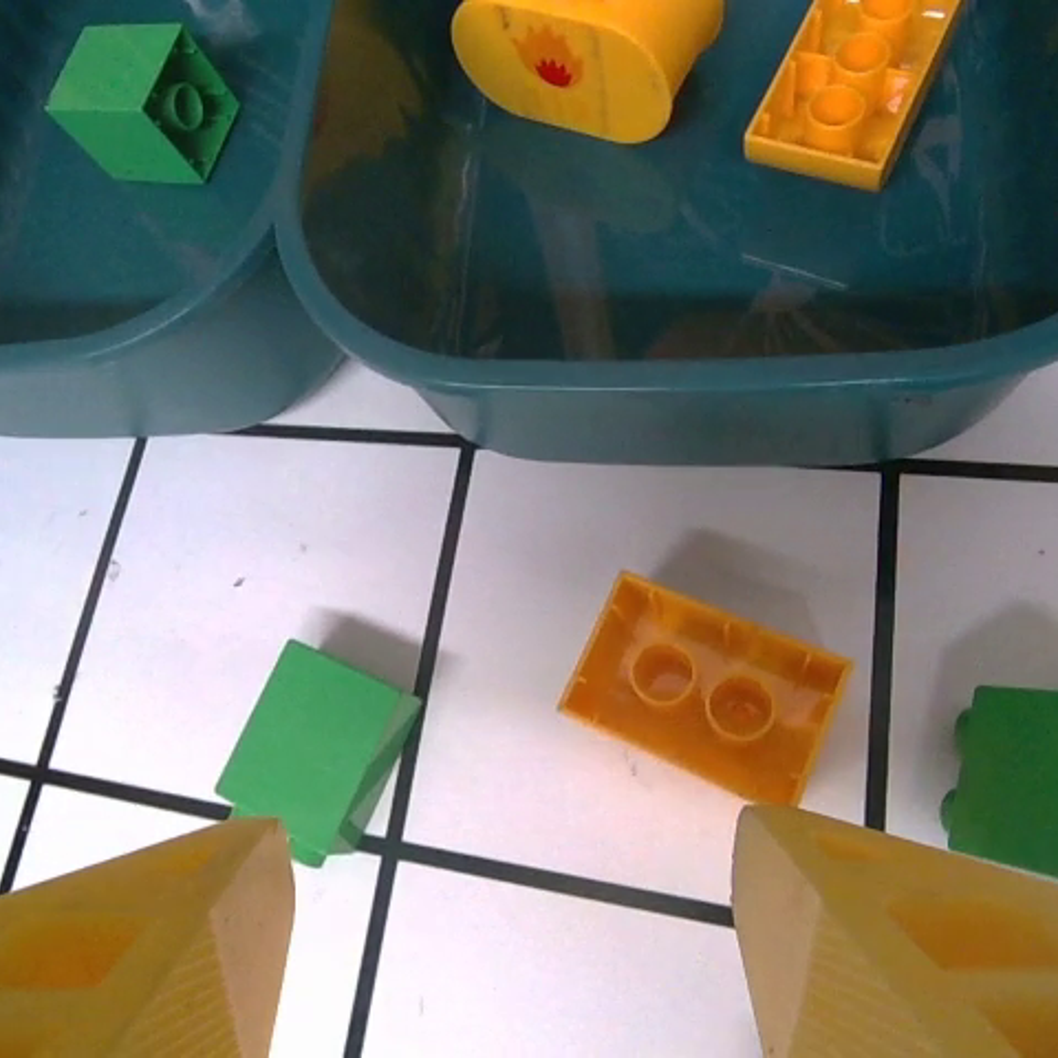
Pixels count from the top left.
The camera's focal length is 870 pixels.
| length of the upturned yellow lego @ (x=708, y=684) | 4.7 cm. |
| grip width for the upturned yellow lego @ (x=708, y=684) | 3.1 cm. |
| straight-line distance the upturned yellow lego @ (x=708, y=684) to the green lego @ (x=148, y=100) | 22.1 cm. |
